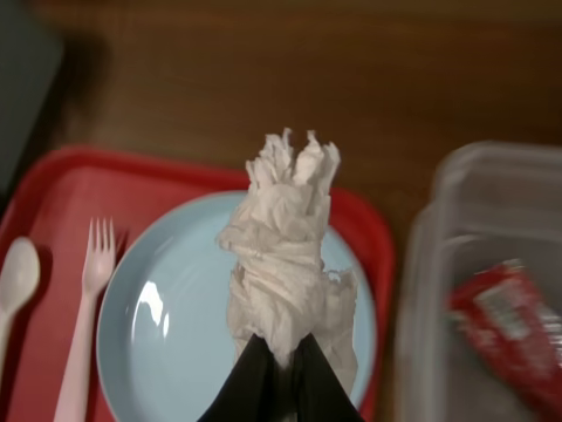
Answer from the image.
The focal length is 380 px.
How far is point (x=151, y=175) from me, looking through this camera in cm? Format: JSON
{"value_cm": 30.5}
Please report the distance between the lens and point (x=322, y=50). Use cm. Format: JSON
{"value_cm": 33.3}
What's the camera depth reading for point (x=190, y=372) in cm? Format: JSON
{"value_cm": 26.0}
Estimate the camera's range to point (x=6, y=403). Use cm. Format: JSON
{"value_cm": 26.8}
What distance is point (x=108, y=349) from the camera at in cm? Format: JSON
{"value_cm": 25.9}
